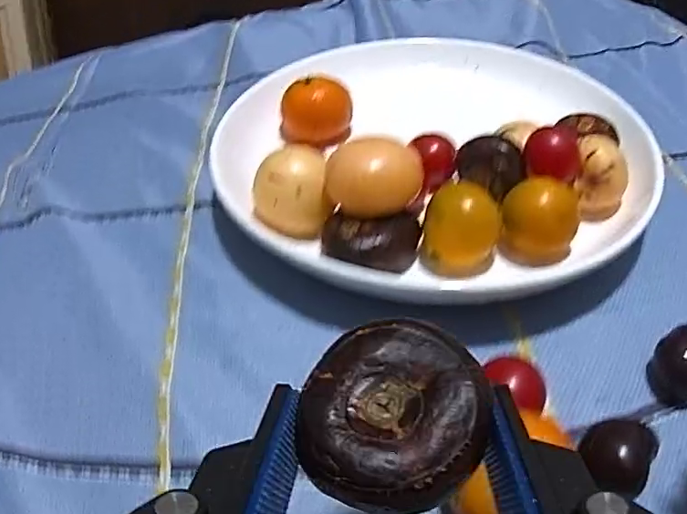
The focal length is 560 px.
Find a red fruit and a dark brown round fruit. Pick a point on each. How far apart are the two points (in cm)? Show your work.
Red fruit: at (552, 149), depth ≈ 26.1 cm
Dark brown round fruit: at (395, 405), depth ≈ 10.8 cm
Gap across the image ≈ 11.4 cm
Depth gap = 26.1 - 10.8 = 15.3 cm
Total distance = √(gap across the image² + depth gap²) = √(11.4² + 15.3²) = 19.1 cm
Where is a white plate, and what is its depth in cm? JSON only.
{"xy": [415, 84], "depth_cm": 38.9}
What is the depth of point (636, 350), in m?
0.24
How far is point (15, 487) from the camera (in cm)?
18.6
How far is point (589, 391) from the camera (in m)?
0.22
